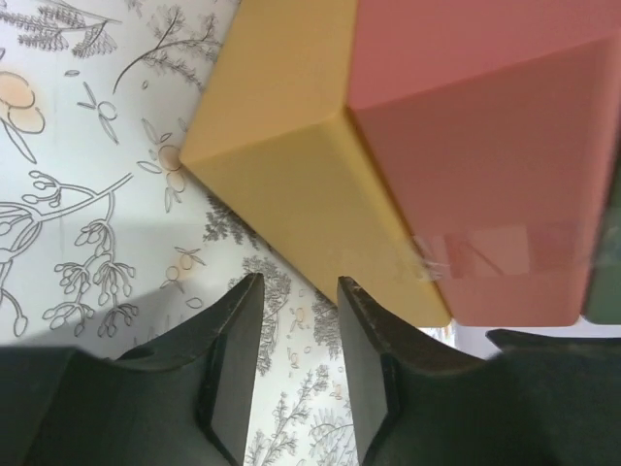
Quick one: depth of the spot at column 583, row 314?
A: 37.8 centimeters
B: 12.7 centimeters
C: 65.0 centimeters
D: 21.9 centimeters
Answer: D
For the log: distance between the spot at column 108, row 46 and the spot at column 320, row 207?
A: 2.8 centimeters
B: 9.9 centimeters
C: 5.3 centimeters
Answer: B
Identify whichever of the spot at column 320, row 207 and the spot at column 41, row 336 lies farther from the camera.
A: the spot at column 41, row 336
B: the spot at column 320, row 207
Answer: B
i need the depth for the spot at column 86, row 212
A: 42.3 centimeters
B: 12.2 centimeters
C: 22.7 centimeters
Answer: B
